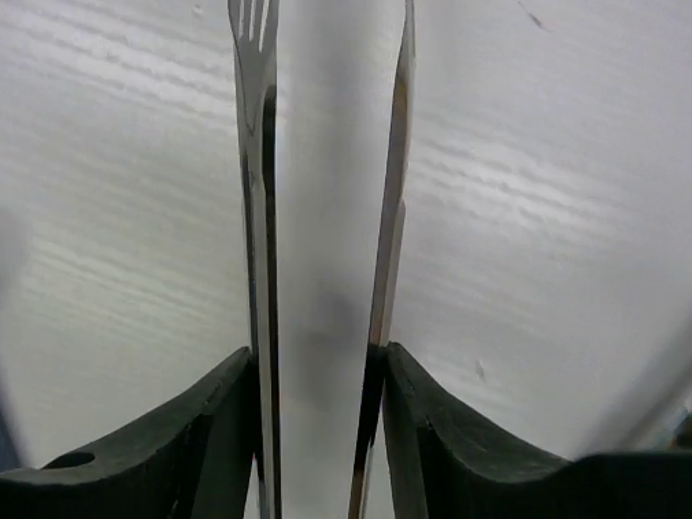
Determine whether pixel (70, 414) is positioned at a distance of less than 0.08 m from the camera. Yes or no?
no

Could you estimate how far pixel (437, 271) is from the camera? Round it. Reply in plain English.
Measured from the camera, pixel (437, 271) is 0.17 m away.

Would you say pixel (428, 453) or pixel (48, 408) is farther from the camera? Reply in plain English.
Of pixel (428, 453) and pixel (48, 408), the more remote from the camera is pixel (48, 408).

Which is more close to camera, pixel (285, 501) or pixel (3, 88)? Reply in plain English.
In the comparison between pixel (285, 501) and pixel (3, 88), the closer to the camera is pixel (3, 88).

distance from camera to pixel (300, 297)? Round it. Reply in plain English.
The depth at pixel (300, 297) is 0.17 m.

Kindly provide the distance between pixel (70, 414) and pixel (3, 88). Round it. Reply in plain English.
Straight-line distance, pixel (70, 414) to pixel (3, 88): 0.10 m.

